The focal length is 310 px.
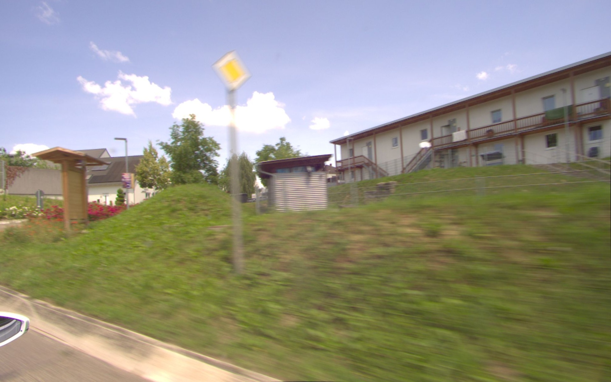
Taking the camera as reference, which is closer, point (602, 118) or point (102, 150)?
point (602, 118)

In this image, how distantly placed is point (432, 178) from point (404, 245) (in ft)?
51.9

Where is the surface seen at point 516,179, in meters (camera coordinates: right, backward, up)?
(11.61, -17.19, 0.95)

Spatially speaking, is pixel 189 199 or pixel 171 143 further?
pixel 171 143

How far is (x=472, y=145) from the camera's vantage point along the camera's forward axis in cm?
2790

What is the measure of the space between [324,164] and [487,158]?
20874mm

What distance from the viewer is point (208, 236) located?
239 inches

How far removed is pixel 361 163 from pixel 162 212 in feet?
112

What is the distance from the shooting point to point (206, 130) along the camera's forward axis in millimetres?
25624

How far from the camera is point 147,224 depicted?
769cm

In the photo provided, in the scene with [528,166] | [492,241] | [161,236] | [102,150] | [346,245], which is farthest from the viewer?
[102,150]

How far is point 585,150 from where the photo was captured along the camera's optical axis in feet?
74.3

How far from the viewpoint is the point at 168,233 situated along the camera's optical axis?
6.72 metres

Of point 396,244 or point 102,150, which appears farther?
point 102,150

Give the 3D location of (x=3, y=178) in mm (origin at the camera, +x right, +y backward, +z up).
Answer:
(-28673, -29637, 1677)

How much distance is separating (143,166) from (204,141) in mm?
17295

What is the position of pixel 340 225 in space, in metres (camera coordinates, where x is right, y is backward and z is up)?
(0.49, -4.50, -0.39)

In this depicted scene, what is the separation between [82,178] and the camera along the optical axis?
11.1m

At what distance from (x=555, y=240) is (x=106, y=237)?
27.3ft

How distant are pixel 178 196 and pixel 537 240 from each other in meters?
8.60

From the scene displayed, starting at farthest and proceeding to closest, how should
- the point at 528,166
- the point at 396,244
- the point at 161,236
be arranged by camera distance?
1. the point at 528,166
2. the point at 161,236
3. the point at 396,244

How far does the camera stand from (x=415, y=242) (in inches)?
145

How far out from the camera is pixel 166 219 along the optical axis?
7941mm
